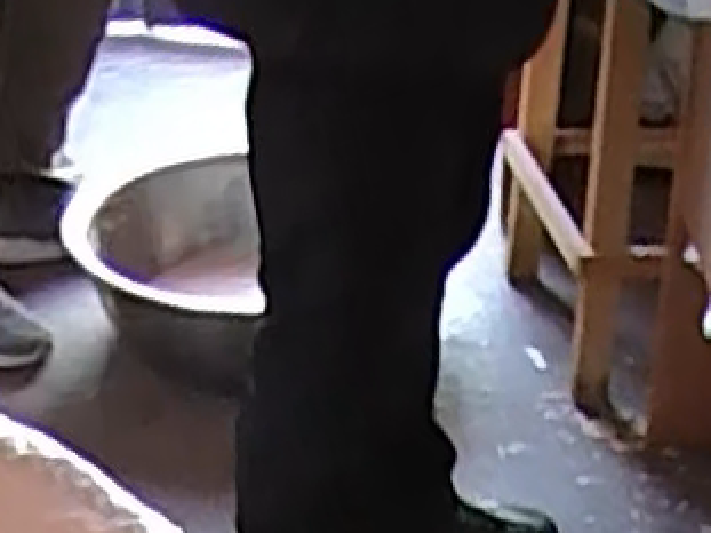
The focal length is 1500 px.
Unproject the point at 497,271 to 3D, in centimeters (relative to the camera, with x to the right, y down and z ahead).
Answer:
(20.7, 0.7, 218.7)

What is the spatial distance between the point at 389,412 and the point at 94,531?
418mm

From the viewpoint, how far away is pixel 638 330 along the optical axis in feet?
5.932

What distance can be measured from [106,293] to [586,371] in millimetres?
682

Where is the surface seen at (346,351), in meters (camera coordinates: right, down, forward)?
(-0.007, 0.073, 1.305)

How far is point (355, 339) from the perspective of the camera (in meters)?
1.301

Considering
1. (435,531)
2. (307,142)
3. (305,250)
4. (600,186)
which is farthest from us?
(600,186)

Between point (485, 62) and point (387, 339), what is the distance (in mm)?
331

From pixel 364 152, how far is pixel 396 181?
89 mm

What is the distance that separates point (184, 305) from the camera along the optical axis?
6.756ft

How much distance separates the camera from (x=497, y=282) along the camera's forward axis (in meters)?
2.200

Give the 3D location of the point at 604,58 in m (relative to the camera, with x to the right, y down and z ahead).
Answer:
(0.282, -0.236, 1.674)

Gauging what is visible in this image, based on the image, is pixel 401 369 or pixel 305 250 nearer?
pixel 305 250

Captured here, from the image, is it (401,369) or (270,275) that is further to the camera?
(401,369)

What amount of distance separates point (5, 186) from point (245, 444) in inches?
49.98

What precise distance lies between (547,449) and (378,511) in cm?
35.4

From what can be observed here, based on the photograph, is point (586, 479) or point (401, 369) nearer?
point (401, 369)

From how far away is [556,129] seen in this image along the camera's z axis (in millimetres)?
1998

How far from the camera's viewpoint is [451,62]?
1.060m

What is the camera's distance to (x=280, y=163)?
1.054 meters

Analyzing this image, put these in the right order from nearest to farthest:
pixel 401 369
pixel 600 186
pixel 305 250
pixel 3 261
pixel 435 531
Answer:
pixel 305 250 → pixel 401 369 → pixel 435 531 → pixel 600 186 → pixel 3 261

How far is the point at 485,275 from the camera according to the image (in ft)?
7.154

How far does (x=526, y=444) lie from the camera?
72.42 inches
